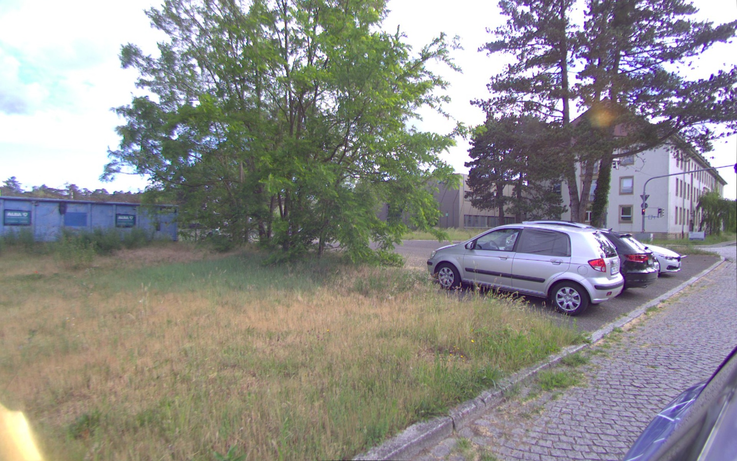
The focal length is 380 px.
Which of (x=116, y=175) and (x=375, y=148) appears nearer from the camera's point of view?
(x=375, y=148)

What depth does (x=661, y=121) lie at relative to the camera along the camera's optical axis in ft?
68.6

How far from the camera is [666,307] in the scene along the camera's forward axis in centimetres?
755

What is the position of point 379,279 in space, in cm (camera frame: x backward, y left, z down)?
(-771, -33, 103)

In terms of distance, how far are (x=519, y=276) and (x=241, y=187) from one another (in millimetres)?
7480

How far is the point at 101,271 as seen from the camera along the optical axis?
8.82 m

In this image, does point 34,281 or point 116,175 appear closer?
point 34,281

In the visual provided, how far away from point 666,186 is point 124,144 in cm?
5378

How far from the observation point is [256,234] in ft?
36.7

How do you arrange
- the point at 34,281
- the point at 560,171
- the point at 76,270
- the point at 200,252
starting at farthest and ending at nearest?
the point at 560,171, the point at 200,252, the point at 76,270, the point at 34,281

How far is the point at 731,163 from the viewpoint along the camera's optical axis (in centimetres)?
3352

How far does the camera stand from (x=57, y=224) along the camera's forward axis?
12.9 m

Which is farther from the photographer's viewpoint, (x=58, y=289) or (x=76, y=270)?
(x=76, y=270)

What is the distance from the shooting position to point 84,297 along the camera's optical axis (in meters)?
6.39

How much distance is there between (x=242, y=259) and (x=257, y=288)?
96.5 inches

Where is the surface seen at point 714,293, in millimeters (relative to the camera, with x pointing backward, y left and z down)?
(-8914, -8211, 1521)

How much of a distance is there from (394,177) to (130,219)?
10.9 meters

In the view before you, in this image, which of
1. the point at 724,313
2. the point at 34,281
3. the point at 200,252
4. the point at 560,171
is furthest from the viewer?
the point at 560,171

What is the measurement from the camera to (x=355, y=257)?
9.26 meters

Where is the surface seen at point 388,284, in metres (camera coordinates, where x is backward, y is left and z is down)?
(-7.67, -0.51, 1.13)

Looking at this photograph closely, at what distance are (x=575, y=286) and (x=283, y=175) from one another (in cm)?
635

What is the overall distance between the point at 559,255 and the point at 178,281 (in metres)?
7.09

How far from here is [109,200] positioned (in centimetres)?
1473
